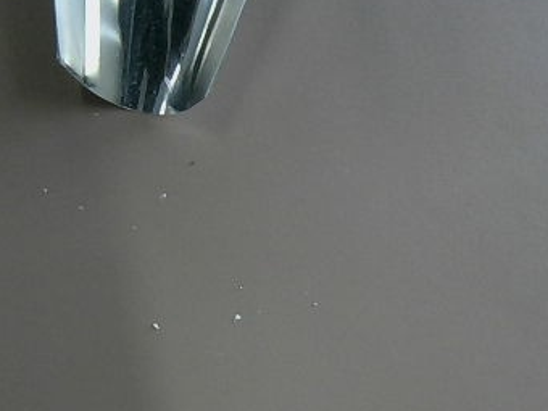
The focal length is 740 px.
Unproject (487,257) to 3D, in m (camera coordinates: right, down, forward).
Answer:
(0.103, 0.025, 0.355)

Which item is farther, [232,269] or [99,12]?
[232,269]

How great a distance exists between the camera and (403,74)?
0.353 m

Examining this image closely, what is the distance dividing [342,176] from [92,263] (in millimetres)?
126

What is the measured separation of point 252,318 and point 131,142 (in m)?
0.101

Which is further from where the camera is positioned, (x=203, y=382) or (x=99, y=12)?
(x=203, y=382)

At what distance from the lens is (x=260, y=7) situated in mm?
354

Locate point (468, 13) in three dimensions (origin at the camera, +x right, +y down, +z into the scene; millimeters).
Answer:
(92, -91, 352)

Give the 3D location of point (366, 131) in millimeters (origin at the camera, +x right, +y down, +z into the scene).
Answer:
(44, -35, 354)

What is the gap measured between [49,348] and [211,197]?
0.106 metres

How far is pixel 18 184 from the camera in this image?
358 millimetres

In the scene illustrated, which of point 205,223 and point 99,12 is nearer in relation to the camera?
point 99,12

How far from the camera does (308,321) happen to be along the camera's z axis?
1.172 ft

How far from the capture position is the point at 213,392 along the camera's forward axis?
359mm

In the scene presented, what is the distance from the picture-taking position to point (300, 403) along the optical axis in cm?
35.8

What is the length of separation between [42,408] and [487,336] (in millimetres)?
218

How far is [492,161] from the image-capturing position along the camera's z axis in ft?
1.160

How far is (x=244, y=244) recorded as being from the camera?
1.170 ft

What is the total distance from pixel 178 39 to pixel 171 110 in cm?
3.2

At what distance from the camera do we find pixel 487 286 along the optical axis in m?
0.355

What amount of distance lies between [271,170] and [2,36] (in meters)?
0.139
